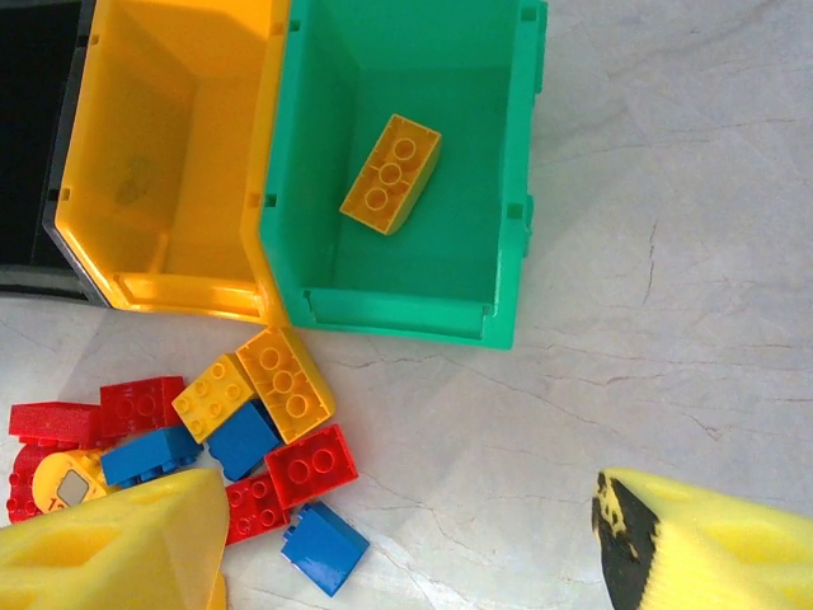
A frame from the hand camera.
As the camera sees it, are both 'the gripper isn't left of the yellow brick at 221,390' and 'the yellow brick at 221,390 isn't right of the gripper' true?
=> yes
As seen from the camera, a string stretched from the blue brick at 165,450 to the gripper would run in which direction, left or right?
=> right
Should an alarm that triggers when the blue lego at 323,545 is right of the gripper in the camera view stay silent?
=> yes
If the gripper ignored the item closer to the image's top edge, which of the blue brick at 165,450 or the blue lego at 323,545 would it pick?
=> the blue lego
Reading the image from left to right, which do you come to first, the blue brick at 165,450 or the blue lego at 323,545?
=> the blue brick
